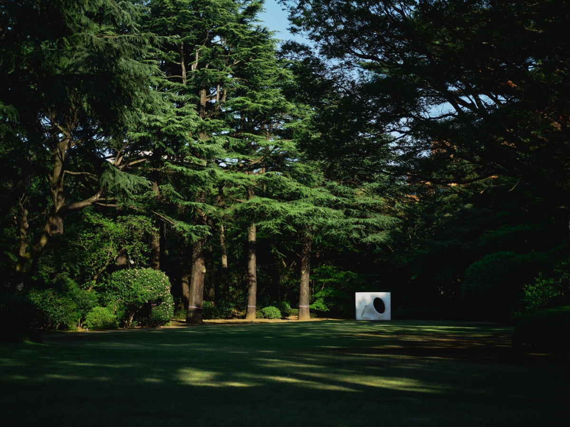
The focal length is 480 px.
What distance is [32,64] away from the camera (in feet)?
46.2

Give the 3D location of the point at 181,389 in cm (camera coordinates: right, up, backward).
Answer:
(-110, -188, -514)

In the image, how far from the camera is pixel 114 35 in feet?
57.4

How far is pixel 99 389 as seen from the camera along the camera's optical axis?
5.09 meters

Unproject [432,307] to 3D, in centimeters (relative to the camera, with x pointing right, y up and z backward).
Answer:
(961, -609, -3138)

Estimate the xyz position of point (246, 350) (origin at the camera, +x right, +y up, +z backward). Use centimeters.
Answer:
(-74, -267, -941)

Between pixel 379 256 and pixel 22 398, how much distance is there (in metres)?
29.7

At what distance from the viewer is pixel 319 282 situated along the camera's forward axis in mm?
34250

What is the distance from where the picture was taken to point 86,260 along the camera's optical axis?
18781 millimetres

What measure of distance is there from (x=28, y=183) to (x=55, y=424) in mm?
13649

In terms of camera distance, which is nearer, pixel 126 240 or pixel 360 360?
pixel 360 360

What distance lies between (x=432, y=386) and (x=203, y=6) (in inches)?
919

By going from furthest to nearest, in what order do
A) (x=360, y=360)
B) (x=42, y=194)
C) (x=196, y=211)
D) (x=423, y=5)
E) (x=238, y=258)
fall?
(x=238, y=258) → (x=196, y=211) → (x=42, y=194) → (x=423, y=5) → (x=360, y=360)

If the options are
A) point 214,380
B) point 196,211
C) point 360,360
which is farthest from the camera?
point 196,211

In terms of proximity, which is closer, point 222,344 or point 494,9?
point 494,9

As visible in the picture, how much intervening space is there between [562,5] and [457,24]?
90.1 inches

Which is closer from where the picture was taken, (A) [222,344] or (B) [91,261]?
(A) [222,344]

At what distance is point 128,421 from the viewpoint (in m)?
3.81

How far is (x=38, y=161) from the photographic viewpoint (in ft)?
51.9

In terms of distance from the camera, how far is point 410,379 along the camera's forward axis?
596cm

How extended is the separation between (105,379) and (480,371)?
4.98 metres

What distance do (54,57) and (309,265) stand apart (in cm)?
1910

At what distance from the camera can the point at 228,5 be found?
83.5 ft
